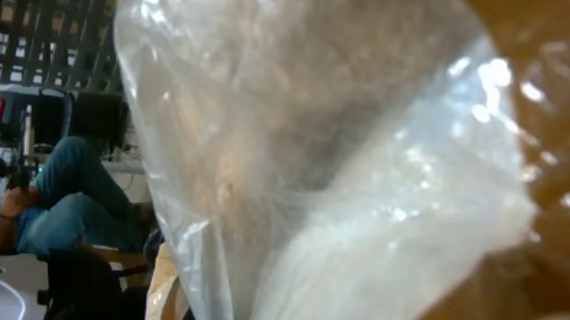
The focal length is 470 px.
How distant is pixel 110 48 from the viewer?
517mm

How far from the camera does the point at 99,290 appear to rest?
425 millimetres

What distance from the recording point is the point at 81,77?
0.52 m

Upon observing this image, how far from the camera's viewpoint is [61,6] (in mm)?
459

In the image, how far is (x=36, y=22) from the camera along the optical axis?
45.8cm

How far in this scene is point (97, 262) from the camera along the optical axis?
1.471 feet

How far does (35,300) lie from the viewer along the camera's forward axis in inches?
14.62

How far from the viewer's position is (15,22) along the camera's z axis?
44.7 centimetres

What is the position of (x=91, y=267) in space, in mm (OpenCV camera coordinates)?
(-181, 100, 435)

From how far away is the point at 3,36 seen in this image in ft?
1.48
